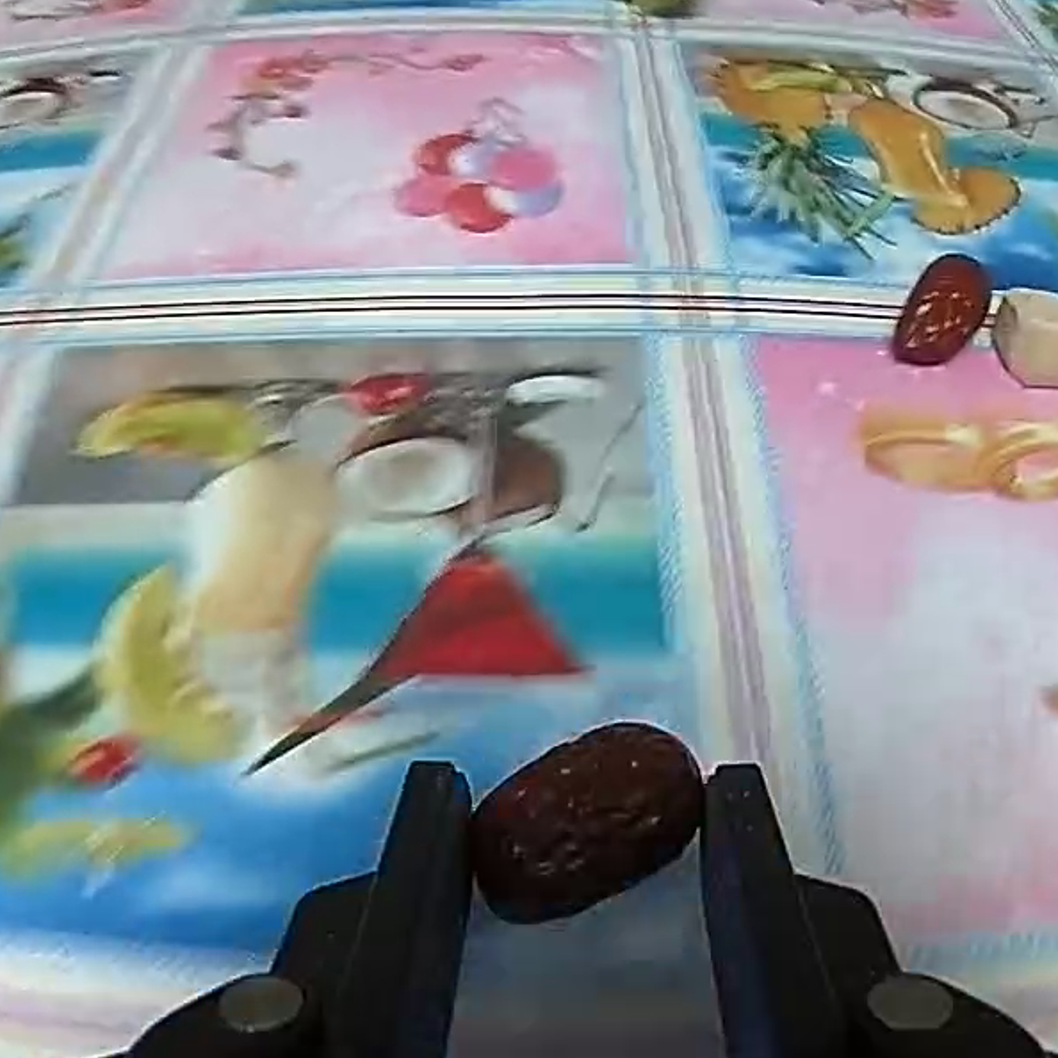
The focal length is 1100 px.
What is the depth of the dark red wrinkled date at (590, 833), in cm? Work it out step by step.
Actual size ≈ 1.8 cm
Opposite edges: (549, 750), (619, 890)
Size in pixels = sqrt((619 - 549)^2 + (890 - 750)^2) = 157 px
Distance from the camera = focal length * actual size / size in pixels = 1100 * 1.8 / 157 = 12.6 cm
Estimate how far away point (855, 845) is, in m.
0.150
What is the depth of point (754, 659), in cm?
17.0
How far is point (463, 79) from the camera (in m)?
0.291
